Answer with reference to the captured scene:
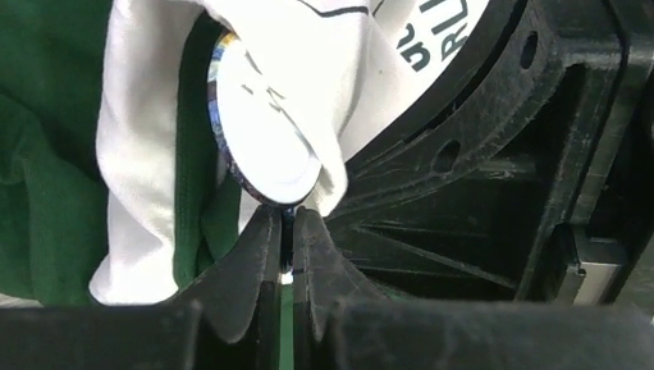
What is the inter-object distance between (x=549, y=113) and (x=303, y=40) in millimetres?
60

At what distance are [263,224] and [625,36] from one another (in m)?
0.080

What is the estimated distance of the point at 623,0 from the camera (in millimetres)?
101

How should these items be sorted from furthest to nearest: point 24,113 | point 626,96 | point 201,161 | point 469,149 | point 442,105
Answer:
point 24,113 > point 201,161 > point 442,105 > point 469,149 > point 626,96

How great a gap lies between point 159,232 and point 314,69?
0.267 ft

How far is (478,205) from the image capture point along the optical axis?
147mm

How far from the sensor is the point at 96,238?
20.6cm

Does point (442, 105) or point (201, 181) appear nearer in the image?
point (442, 105)

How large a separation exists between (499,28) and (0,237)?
0.187 metres

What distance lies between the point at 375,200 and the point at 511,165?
39 millimetres

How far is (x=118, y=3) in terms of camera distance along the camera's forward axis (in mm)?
136

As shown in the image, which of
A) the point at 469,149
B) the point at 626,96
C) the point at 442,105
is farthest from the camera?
the point at 442,105

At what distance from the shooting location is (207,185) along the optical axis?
0.183 meters

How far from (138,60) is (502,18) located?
0.313 feet

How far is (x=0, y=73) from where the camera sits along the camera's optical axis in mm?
195

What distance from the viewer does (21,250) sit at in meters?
0.205

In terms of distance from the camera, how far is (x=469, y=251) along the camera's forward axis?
156mm

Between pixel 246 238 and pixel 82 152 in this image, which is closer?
pixel 246 238

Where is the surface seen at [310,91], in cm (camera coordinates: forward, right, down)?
(13.8, -0.4, -2.4)

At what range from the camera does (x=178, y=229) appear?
18.3 cm

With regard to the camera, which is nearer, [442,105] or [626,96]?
[626,96]

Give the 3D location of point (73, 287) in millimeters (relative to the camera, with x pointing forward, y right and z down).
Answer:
(205, -96, 39)

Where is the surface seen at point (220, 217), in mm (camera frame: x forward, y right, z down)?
(186, -36, 11)
